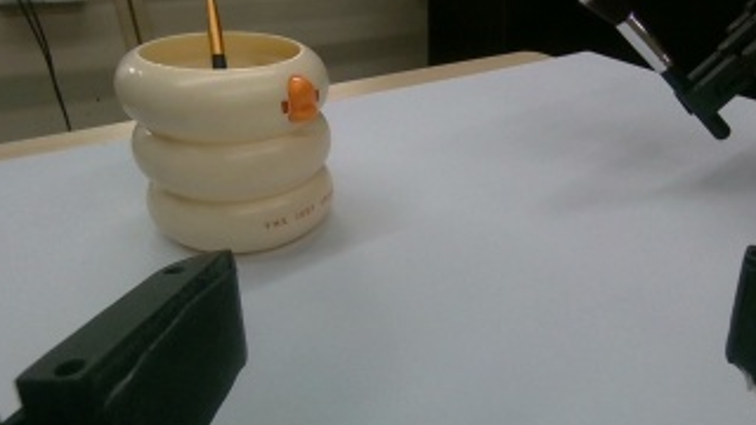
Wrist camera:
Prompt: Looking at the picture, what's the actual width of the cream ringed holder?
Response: Roughly 98mm.

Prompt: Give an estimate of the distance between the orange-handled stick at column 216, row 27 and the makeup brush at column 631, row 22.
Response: Roughly 257mm.

